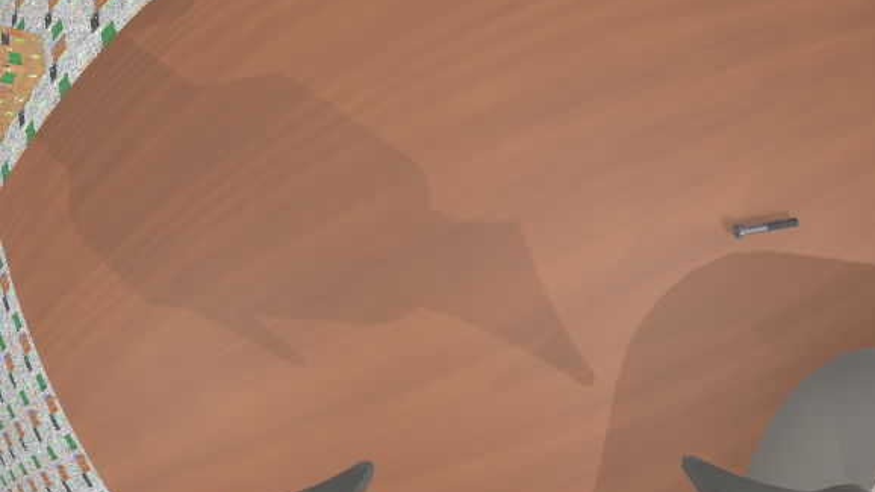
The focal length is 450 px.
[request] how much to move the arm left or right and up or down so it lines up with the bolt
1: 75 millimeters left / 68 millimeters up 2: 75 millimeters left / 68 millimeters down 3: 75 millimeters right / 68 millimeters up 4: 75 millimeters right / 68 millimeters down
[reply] 3
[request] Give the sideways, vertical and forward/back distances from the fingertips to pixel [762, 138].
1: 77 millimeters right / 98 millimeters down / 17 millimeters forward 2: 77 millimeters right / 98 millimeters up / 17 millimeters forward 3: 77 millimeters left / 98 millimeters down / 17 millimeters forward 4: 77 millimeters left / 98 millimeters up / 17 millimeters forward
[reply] 2
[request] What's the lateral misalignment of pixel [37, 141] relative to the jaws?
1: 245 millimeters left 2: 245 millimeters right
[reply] 1
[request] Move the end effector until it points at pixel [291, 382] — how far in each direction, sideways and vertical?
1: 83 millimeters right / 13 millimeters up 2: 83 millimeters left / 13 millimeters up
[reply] 2
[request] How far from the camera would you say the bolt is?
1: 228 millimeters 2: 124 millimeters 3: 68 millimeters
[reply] 2
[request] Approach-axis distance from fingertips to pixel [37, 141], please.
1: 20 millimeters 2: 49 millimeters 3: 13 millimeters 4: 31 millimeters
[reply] 4
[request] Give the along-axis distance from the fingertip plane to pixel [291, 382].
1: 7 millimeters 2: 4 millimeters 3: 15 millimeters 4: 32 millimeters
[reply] 4
